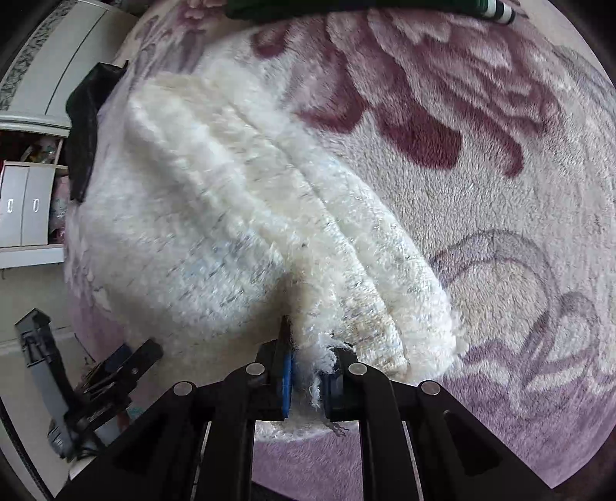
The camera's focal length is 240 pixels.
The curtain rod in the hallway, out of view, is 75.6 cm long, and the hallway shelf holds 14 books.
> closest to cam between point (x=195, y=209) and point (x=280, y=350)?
Point (x=280, y=350)
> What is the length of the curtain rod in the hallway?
75.6 cm
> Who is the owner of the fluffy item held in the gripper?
The photo cannot show that.
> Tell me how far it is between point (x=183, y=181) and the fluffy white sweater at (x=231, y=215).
3.3cm
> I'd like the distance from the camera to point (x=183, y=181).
10.2cm
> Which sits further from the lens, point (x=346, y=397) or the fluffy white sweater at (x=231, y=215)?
The fluffy white sweater at (x=231, y=215)
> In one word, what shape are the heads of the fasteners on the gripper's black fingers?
Round
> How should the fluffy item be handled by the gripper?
Gently, without pulling its fibres.
